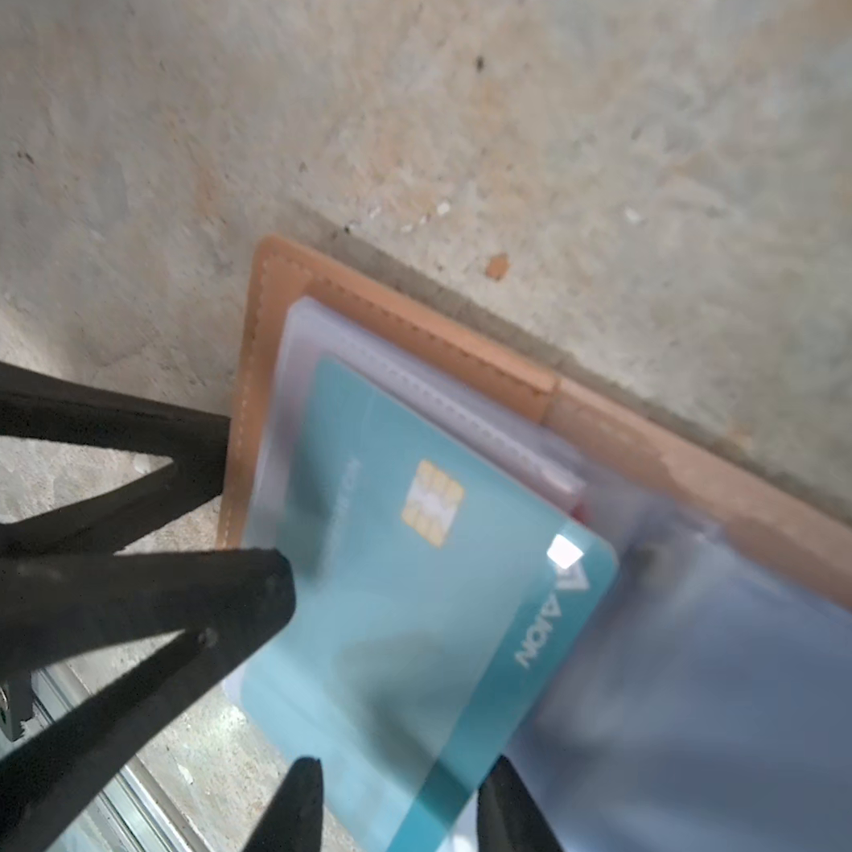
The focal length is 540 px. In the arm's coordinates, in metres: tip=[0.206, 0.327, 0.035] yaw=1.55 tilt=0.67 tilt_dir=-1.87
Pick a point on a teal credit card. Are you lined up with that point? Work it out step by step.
Teal credit card: pixel (452, 580)
Spot straight below the gripper: (415, 753)
Error right in the image ~ 0.006 m
Error up in the image ~ 0.036 m
Image right, in the arm's axes = (cos(yaw), sin(yaw)) = (cos(1.55), sin(1.55)) = (0.021, 1.000)
Image up, in the arm's axes = (-sin(yaw), cos(yaw)) = (-1.000, 0.021)
Move = error right * image right + error up * image up = 0.006 * (0.021, 1.000) + 0.036 * (-1.000, 0.021) = (-0.036, 0.007) m
Goal = tip + move = (0.206, 0.327) + (-0.036, 0.007) = (0.170, 0.334) m
Length of the move = sqrt((-0.036)**2 + 0.007**2) = 0.037 m
Lined up (within 0.02 m)? 0.037 >= 0.02, so no
